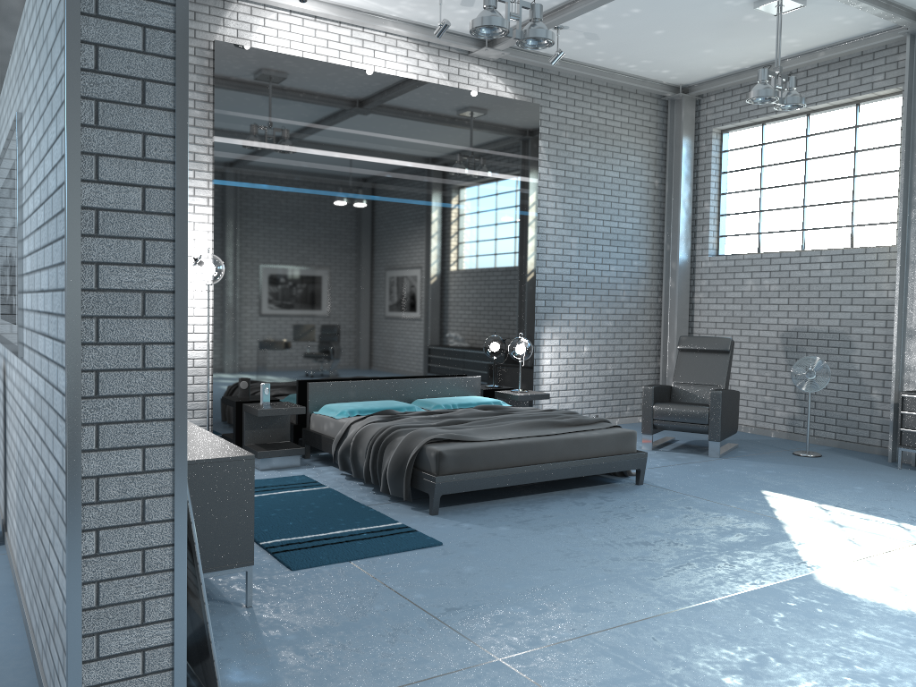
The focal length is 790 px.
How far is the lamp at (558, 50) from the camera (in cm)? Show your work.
Edge pixels: (561, 25), (556, 65)
Real size ≈ 37.9 cm
Apparent size = √((561 - 556)² + (65 - 25)²) = 40 px
Depth = focal length × real size / apparent size = 790 × 37.9 / 40 = 748.5 cm
